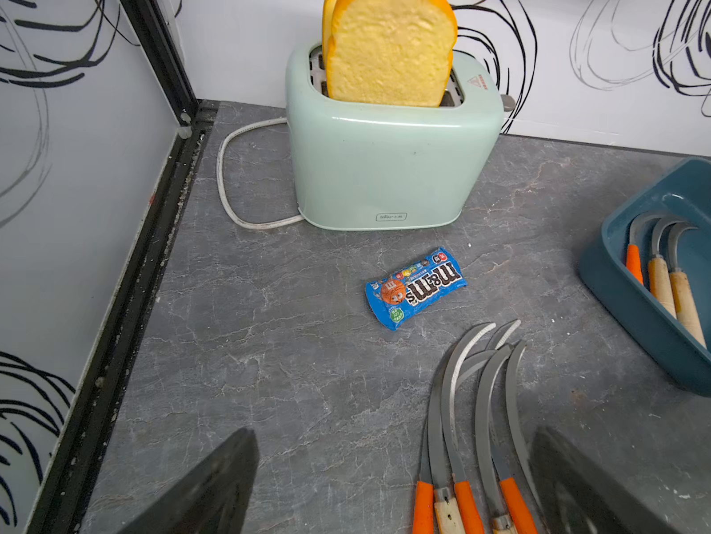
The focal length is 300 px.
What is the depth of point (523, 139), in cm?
55.8
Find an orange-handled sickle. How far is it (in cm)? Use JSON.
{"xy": [521, 516], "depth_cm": 27.5}
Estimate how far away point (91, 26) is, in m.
0.32
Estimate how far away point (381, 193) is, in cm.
33.3
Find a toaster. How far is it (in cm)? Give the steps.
Location: (388, 165)
Edges: (289, 134), (493, 146)
Apparent size = sqrt((493 - 289)**2 + (146 - 134)**2) = 204 px
Actual size ~ 20.8 cm
Depth = focal length * actual size / apparent size = 300 * 20.8 / 204 = 30.6 cm
